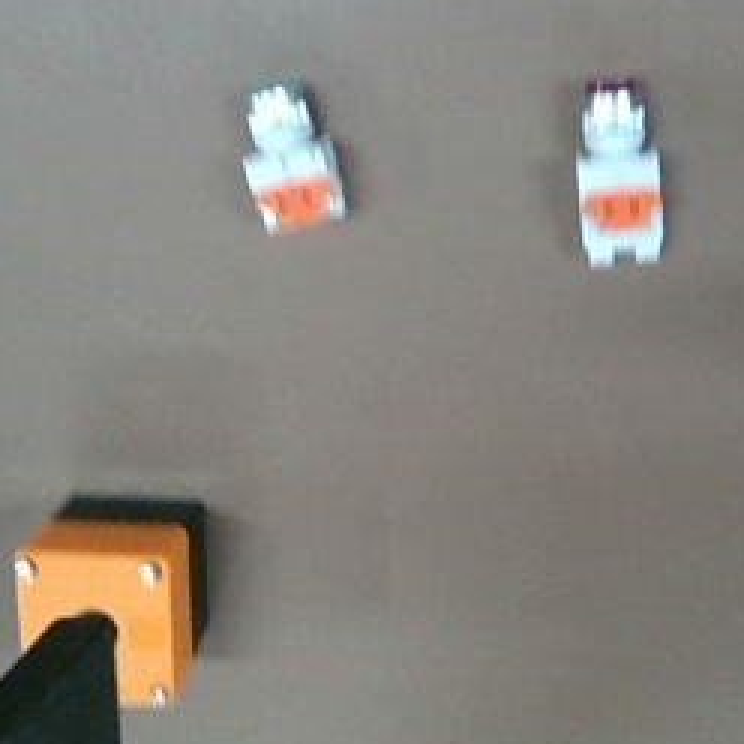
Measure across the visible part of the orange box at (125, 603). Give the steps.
Physical size ~ 8.3 cm
Edge pixels: (19, 603), (202, 603)
Size in pixels = 202 - 19 = 183 px
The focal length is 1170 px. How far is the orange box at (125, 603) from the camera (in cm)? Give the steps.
Depth = focal length * physical size / size in pixels = 1170 * 8.3 / 183 = 53.1 cm
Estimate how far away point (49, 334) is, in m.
0.571
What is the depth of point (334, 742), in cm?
62.4
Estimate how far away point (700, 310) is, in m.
0.570
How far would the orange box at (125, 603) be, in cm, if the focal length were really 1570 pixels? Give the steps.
Depth = focal length * physical size / size in pixels = 1570 * 8.3 / 183 = 71.2 cm
